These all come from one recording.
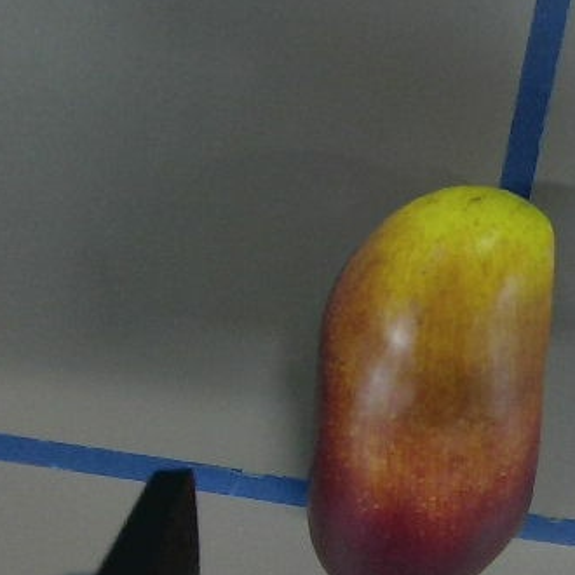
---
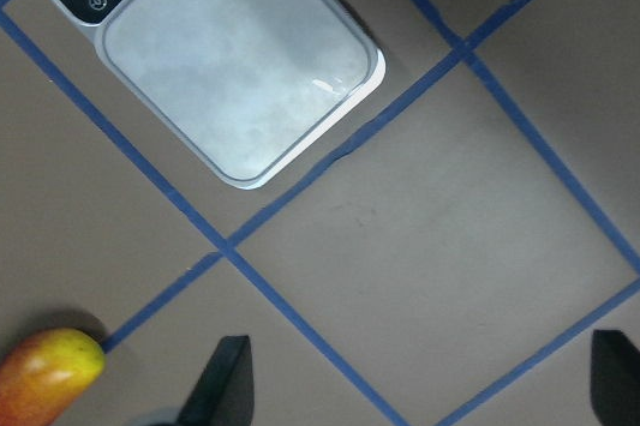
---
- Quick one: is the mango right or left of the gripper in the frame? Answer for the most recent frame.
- Left.
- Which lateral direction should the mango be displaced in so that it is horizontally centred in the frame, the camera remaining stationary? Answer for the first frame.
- Left.
